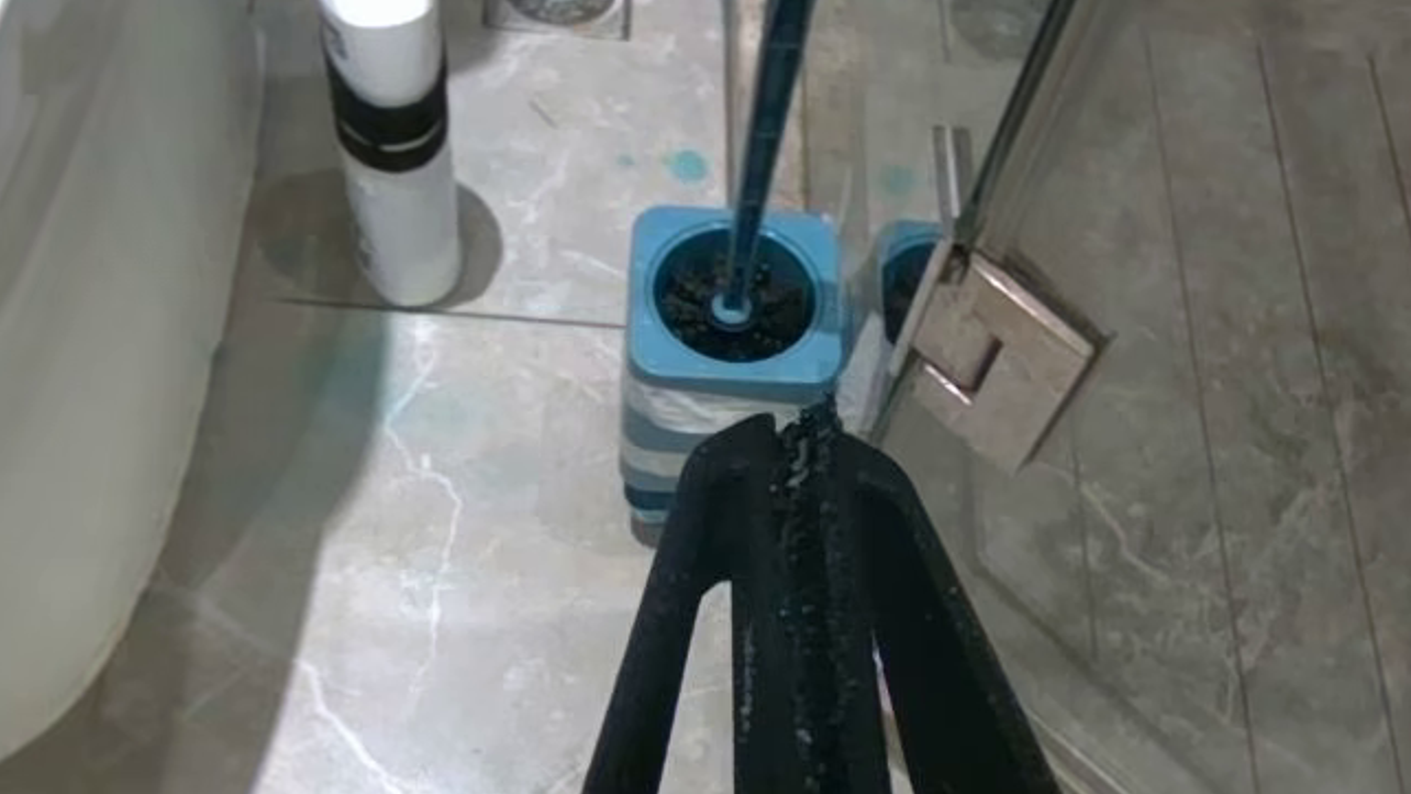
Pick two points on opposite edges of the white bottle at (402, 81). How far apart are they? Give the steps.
True size ~ 5.3 cm
Endpoints: (331, 90), (446, 77)
Size in pixels = sqrt((446 - 331)**2 + (90 - 77)**2) = 116 px
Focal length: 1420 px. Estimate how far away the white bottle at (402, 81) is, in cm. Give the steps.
Depth = focal length * true size / size in pixels = 1420 * 5.3 / 116 = 64.9 cm
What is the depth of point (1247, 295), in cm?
39.1
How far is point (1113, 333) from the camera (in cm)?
43.7
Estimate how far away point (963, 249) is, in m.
0.459
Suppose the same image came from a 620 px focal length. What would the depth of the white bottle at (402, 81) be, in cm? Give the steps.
Depth = focal length * true size / size in pixels = 620 * 5.3 / 116 = 28.3 cm
